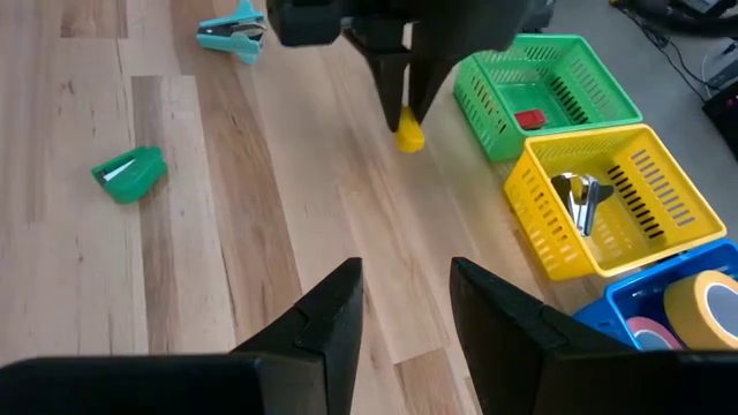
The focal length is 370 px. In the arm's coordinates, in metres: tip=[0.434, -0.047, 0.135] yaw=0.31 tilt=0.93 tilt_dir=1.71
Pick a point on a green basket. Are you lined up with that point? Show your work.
Green basket: pixel (542, 90)
Going straight down, the gripper lands at: (341, 356)
Offset right in the picture ~ 0.207 m
Offset up in the picture ~ 0.285 m
Picture right, in the arm's axes = (cos(yaw), sin(yaw)) = (cos(0.31), sin(0.31)) = (0.952, 0.305)
Picture up, in the arm's axes = (-sin(yaw), cos(yaw)) = (-0.305, 0.952)
Move = offset right * picture right + offset up * picture up = 0.207 * (0.952, 0.305) + 0.285 * (-0.305, 0.952) = (0.110, 0.334) m
Target = tip + move = (0.434, -0.047) + (0.110, 0.334) = (0.544, 0.287) m
Distance to move = sqrt(0.110**2 + 0.334**2) = 0.352 m
Lined up (within 0.02 m)? 0.352 >= 0.02, so no
